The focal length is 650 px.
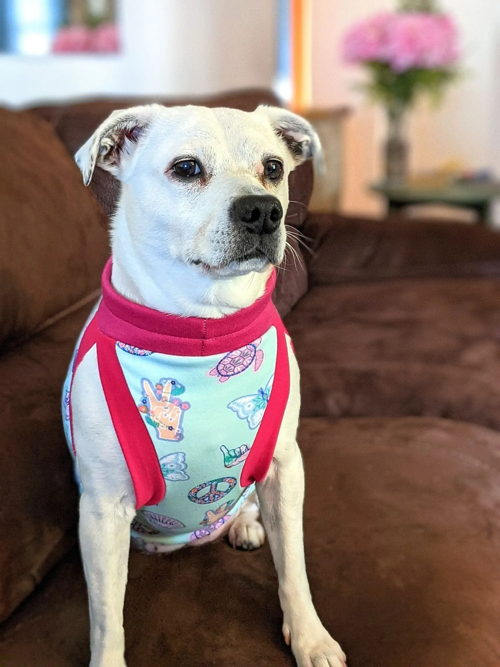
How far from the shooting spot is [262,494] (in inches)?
36.3

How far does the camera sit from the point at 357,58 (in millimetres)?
3170

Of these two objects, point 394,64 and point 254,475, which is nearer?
point 254,475

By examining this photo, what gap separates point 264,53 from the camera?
3520 millimetres

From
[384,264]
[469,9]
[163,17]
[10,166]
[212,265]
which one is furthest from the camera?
[469,9]

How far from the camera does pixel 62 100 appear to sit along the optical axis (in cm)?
207

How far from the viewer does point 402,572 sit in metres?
0.91

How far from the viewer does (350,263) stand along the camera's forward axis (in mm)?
1517

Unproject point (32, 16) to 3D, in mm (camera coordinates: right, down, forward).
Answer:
(-792, -1154, 2361)

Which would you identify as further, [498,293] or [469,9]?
[469,9]

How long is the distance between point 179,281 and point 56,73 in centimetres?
200

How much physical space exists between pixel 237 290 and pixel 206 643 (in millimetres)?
450

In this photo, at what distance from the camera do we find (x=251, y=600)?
89 centimetres

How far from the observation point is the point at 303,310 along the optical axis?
1.14 meters

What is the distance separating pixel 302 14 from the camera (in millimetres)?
4254

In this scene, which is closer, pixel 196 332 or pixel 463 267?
pixel 196 332

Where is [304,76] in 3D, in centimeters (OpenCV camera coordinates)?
(37, -175, 440)

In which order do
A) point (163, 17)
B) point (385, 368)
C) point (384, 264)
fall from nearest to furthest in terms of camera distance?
point (385, 368)
point (384, 264)
point (163, 17)

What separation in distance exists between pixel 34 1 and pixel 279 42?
1823 mm

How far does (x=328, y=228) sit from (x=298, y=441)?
40 cm

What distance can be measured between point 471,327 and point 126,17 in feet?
6.60

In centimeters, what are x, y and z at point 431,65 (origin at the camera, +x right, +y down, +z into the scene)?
(85, -126, 305)

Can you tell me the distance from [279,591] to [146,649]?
0.60 feet
